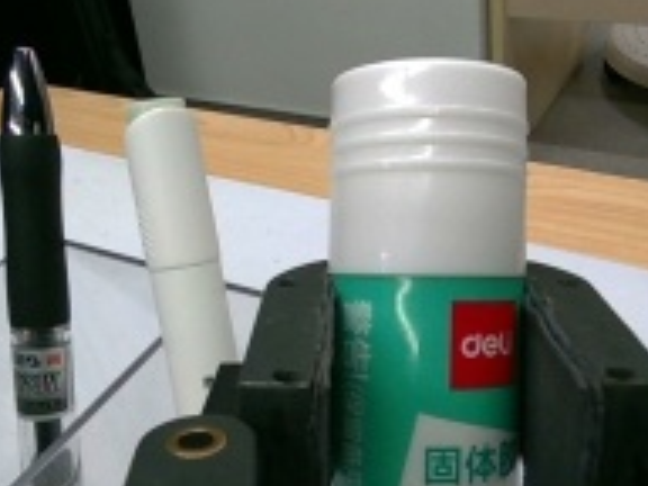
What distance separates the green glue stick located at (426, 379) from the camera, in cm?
around 8.6 cm
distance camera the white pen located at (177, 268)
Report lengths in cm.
around 12.1 cm
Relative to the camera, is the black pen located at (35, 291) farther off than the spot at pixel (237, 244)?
no
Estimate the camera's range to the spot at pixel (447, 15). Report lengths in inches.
around 54.8 in
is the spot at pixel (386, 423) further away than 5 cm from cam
yes
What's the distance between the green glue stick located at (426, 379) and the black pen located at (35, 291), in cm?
around 9.2 cm
